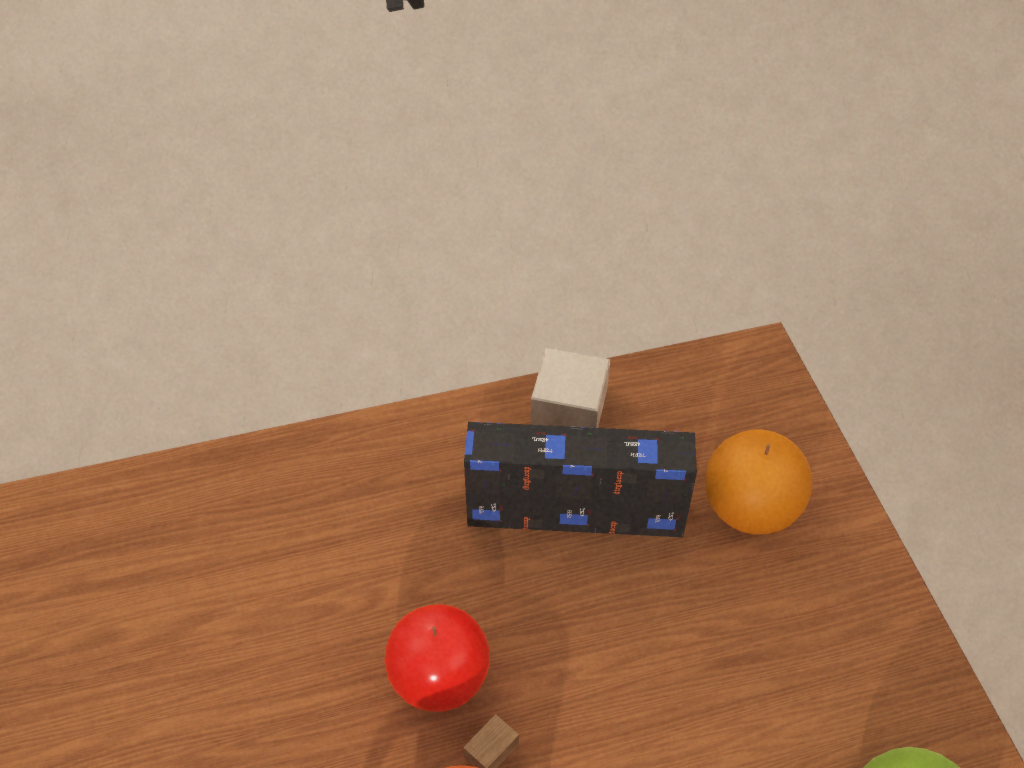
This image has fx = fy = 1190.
Prompt: Estimate the physical length of the box near (579, 479) from the picture.
[A] 0.086 meters [B] 0.167 meters [C] 0.044 meters
Response: [B] 0.167 meters

